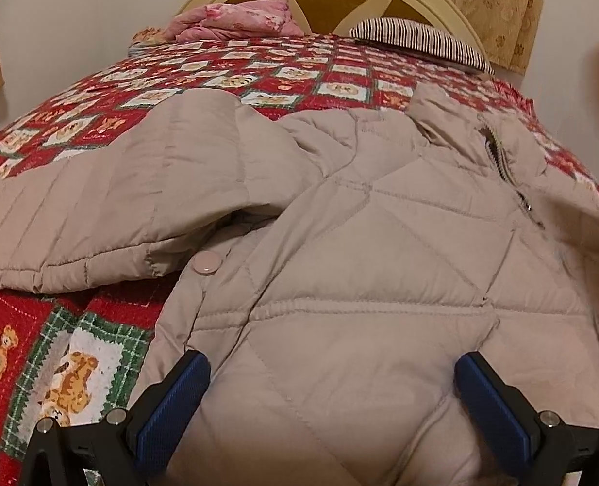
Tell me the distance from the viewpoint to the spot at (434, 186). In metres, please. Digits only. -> 0.191
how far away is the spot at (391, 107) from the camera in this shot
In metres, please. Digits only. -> 0.405
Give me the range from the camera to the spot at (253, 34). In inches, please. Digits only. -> 38.6
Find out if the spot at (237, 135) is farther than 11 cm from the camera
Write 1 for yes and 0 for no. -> 1
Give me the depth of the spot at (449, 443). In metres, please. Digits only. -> 0.072
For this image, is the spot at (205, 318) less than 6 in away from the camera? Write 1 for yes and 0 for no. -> 1
